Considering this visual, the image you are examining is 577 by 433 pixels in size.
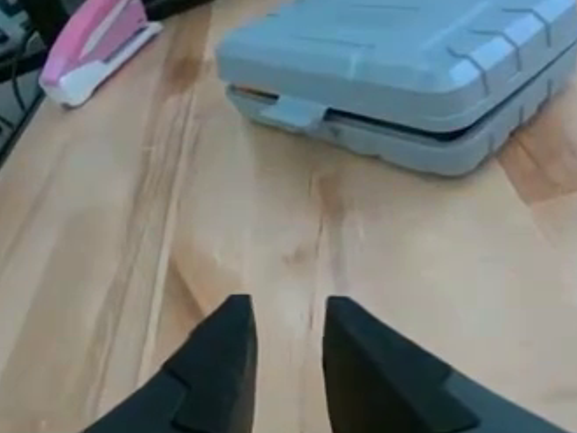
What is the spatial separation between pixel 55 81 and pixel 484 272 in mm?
460

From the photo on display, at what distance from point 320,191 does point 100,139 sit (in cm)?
24.6

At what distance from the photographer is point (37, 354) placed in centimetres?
29.4

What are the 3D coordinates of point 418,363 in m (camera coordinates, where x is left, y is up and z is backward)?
(-0.018, -0.020, -0.079)

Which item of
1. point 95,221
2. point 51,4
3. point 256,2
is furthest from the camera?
point 51,4

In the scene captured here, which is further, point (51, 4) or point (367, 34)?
point (51, 4)

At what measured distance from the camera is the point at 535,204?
26.5 cm

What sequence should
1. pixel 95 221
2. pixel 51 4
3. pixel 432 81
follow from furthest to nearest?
pixel 51 4 > pixel 95 221 > pixel 432 81

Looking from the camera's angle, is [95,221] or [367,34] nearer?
[367,34]

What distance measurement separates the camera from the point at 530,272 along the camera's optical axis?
0.238 meters

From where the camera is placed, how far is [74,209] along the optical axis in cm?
40.5

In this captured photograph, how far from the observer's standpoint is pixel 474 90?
26.6cm

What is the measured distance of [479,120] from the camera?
282mm

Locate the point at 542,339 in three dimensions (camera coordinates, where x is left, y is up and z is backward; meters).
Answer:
(-0.092, -0.045, -0.213)

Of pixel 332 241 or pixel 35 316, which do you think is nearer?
pixel 332 241

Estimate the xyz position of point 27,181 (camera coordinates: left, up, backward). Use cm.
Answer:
(22.0, 3.0, -47.0)

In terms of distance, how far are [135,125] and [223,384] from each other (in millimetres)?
443

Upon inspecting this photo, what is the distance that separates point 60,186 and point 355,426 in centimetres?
40.8

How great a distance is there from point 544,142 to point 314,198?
0.394ft

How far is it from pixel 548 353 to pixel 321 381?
8.3 centimetres

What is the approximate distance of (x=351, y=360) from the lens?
0.086 metres

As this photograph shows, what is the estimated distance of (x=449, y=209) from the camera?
0.923 feet

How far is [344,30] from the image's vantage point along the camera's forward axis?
1.094ft
